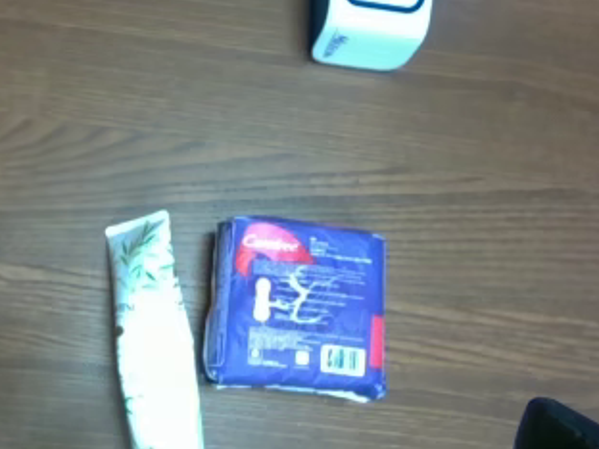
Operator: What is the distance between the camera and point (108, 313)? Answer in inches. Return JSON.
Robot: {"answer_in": 18.5}
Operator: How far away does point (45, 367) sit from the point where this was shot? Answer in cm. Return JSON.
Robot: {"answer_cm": 44.7}
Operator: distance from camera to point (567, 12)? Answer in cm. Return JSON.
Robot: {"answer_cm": 68.5}
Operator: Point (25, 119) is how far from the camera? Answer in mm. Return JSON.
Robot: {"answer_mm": 479}
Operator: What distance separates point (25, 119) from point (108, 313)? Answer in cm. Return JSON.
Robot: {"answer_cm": 17.3}
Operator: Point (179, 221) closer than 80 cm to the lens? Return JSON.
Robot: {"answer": true}
